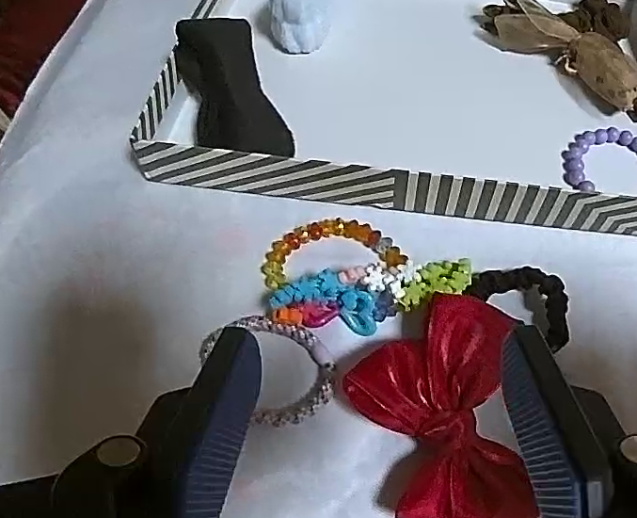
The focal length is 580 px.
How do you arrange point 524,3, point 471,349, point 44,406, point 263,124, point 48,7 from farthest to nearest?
point 48,7 → point 524,3 → point 263,124 → point 44,406 → point 471,349

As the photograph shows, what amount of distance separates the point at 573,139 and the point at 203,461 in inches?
12.51

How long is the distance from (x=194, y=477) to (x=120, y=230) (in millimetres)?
255

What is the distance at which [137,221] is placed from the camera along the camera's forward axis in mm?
317

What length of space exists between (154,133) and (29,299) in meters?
0.120

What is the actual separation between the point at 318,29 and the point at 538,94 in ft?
0.504

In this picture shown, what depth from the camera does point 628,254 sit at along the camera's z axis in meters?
0.288

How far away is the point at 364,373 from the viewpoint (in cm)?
24.4

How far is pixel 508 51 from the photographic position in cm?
37.2

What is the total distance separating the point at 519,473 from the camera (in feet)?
0.724

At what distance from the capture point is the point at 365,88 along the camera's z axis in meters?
0.359

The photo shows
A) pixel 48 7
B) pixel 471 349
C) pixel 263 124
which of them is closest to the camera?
pixel 471 349

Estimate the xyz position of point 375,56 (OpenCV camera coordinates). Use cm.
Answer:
(3.8, -13.6, 37.3)

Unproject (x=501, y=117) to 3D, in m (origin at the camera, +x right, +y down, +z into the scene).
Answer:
(0.114, -0.088, 0.341)

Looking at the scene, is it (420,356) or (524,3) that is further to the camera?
(524,3)

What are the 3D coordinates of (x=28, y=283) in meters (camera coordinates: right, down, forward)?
(-0.165, 0.017, 0.300)

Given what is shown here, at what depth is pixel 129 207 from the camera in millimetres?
322

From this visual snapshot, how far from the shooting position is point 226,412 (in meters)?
0.100

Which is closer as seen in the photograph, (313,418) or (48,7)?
(313,418)

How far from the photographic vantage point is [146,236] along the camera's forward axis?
31.2 cm

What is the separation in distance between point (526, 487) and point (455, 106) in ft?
0.759

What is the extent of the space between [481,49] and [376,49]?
0.242 feet

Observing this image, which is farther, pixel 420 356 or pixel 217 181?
pixel 217 181
